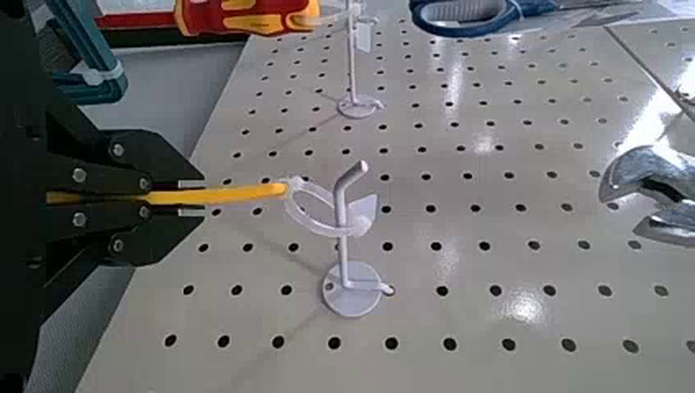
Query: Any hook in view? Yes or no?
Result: Yes.
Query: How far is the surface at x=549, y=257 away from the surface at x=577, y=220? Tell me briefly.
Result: Just about 3.7 cm.
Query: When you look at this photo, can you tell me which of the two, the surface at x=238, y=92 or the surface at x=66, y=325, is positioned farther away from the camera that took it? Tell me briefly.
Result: The surface at x=238, y=92, I'd say.
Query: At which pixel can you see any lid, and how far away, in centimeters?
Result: I can't tell, because I don't see any lid.
